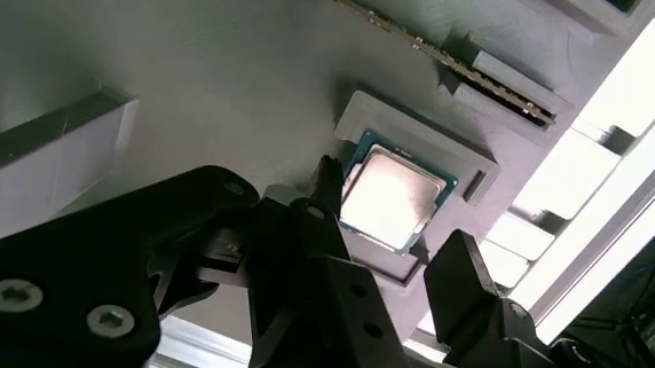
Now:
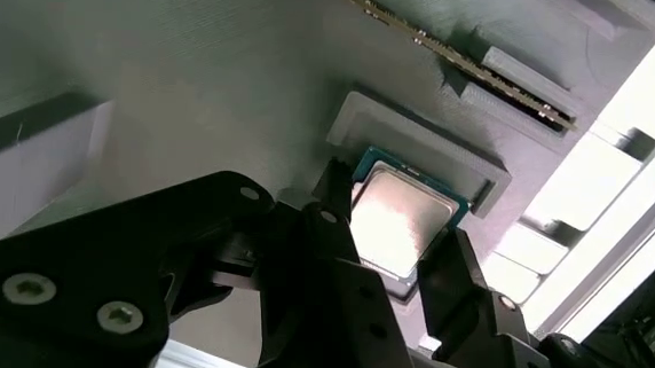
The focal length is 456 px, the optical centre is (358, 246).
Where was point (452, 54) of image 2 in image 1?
[446, 58]
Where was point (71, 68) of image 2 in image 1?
[102, 69]
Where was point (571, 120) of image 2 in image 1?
[552, 117]
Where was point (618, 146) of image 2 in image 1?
[600, 141]
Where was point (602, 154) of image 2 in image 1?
[584, 148]
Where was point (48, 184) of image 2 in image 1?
[82, 173]
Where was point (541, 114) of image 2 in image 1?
[525, 111]
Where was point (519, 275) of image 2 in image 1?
[509, 261]
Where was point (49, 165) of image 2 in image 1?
[84, 156]
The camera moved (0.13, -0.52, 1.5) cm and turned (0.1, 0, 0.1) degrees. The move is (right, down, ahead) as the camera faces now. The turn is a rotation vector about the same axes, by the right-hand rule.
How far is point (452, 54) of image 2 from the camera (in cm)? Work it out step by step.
Match in image 1: (446, 58)
Lens distortion: small
Corrected for the turn = (446, 58) rotated by (-0.1, 0, -0.1) degrees = (446, 59)
Shift in x = 446 − 452 = -6 px, too small to triangulate
Depth by eye ≈ 11.4 cm
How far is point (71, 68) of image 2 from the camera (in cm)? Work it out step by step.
Match in image 1: (102, 69)
Lens distortion: small
Corrected for the turn = (102, 69) rotated by (-0.1, 0, -0.1) degrees = (102, 70)
Shift in x = 102 − 71 = 31 px
Pixels from centre = 102 − 358 = -256 px
Depth = (focal length × move right − pixels from centre × move ahead) / shift = (456 × 0.13 − (-256) × 1.5) / 31 = (59.28 − (-384)) / 31 = 443.28 / 31 = 14.3 cm
